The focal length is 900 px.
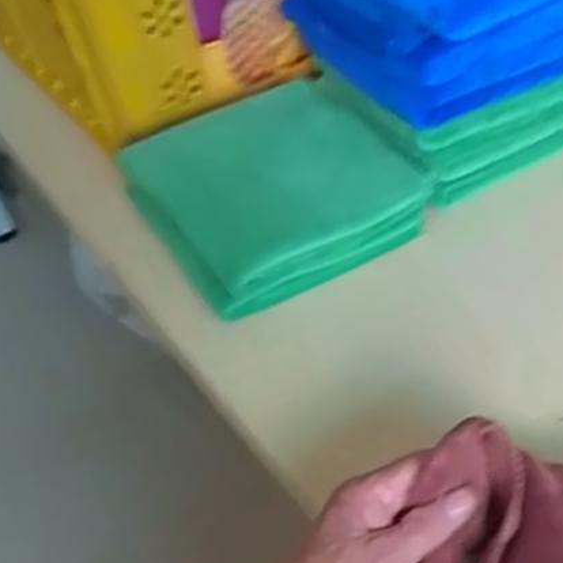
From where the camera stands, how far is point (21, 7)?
932 millimetres

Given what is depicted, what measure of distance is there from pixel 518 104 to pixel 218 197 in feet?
0.785

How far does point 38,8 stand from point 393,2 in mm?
400

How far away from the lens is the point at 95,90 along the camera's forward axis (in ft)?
2.590

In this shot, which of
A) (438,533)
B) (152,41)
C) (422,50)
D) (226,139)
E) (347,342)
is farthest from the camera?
(347,342)

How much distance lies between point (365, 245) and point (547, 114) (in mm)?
192

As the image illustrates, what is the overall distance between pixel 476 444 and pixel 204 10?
557 mm

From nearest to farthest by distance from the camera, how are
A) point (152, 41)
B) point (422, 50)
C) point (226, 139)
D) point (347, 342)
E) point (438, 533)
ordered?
point (438, 533)
point (422, 50)
point (226, 139)
point (152, 41)
point (347, 342)

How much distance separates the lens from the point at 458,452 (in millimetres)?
423

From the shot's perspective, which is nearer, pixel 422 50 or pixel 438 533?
pixel 438 533

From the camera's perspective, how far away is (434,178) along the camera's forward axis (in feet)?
2.193

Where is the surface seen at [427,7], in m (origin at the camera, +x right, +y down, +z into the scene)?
(0.097, -0.177, 0.607)

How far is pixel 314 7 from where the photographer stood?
0.744m

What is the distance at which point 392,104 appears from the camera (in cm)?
67.8

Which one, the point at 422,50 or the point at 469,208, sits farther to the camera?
the point at 469,208

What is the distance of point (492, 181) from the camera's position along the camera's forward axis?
71.8cm

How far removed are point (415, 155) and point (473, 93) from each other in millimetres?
61

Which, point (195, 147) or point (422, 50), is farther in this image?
point (195, 147)

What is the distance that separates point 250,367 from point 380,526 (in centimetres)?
46.3

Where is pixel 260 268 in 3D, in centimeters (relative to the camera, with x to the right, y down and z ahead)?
(-1.3, -0.7, 60.9)

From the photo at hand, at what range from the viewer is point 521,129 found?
706 millimetres

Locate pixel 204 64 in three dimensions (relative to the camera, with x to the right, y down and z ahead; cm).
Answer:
(-6.2, -18.4, 82.7)

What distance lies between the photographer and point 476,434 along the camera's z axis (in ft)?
1.371
